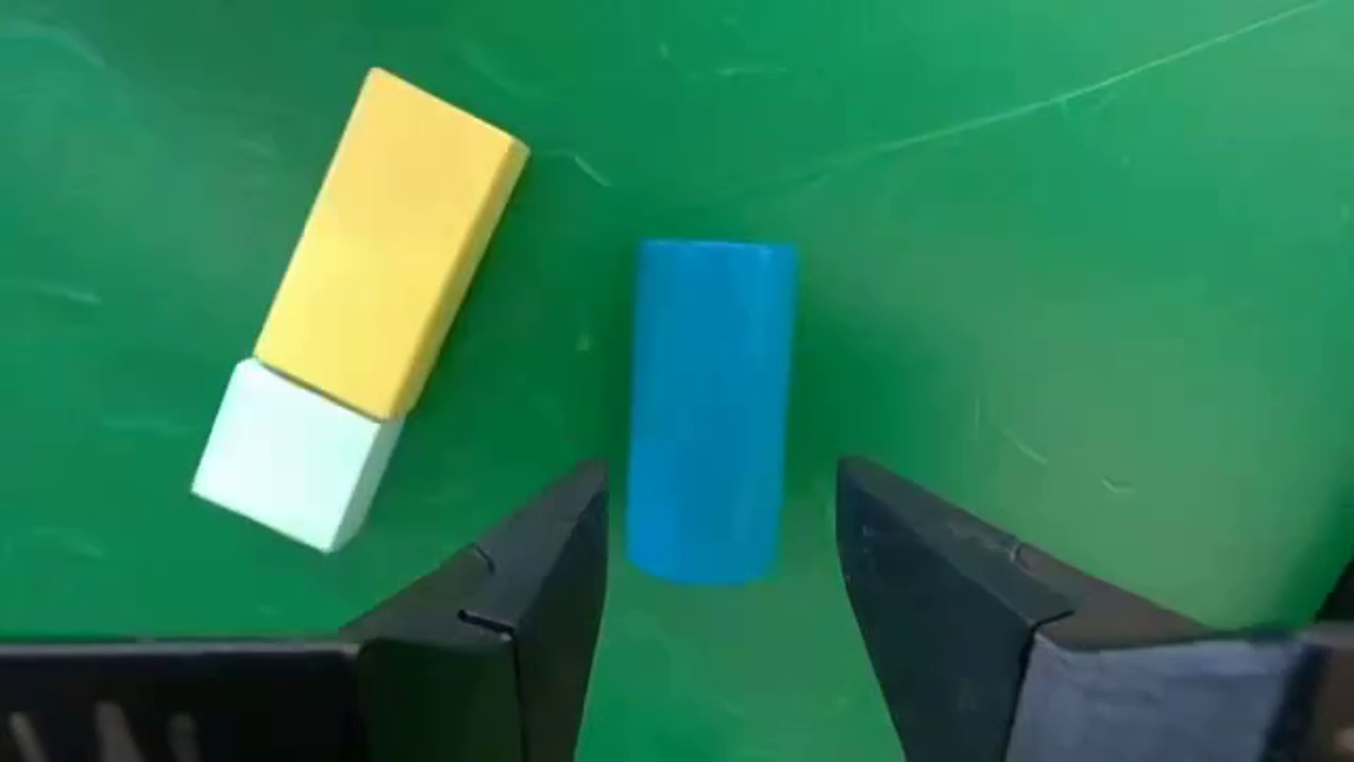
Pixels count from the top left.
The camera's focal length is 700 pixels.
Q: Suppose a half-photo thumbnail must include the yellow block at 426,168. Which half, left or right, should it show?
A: Left
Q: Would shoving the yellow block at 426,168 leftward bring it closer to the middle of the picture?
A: No
